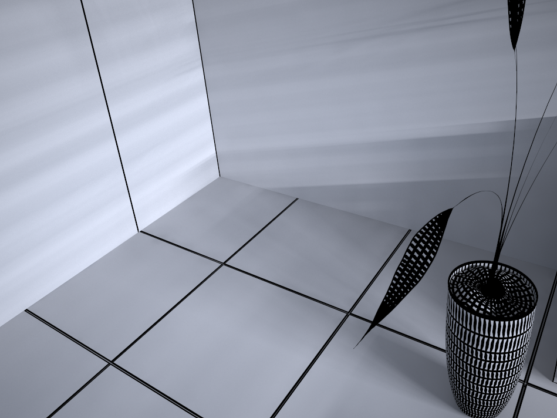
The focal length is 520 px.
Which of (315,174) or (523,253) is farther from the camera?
(315,174)

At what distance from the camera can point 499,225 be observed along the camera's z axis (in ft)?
6.84

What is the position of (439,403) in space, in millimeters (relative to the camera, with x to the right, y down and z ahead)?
(481, 575, 1609)

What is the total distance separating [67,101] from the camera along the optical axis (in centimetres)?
202

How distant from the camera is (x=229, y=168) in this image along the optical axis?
9.35 ft

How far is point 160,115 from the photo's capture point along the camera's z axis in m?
2.44

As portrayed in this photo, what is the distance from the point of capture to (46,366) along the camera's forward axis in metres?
1.87

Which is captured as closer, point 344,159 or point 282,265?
point 282,265

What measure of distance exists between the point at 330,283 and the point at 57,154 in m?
1.20

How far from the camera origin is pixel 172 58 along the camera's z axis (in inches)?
94.6

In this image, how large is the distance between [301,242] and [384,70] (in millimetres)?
835

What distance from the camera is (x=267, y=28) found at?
2242 millimetres

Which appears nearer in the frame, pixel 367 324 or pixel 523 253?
pixel 367 324

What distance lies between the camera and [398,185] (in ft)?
7.43

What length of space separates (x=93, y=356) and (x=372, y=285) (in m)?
1.06

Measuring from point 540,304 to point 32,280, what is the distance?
6.35 feet

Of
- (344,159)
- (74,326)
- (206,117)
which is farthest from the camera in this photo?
(206,117)

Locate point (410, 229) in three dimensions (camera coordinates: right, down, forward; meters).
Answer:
(0.60, 0.09, 2.35)

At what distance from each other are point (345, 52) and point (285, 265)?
0.92m

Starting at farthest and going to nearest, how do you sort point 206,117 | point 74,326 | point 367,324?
point 206,117 > point 74,326 > point 367,324

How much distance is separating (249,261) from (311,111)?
727mm

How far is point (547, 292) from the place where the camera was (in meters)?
1.95

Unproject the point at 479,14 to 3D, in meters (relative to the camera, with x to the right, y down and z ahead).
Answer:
(0.69, -0.67, 1.72)
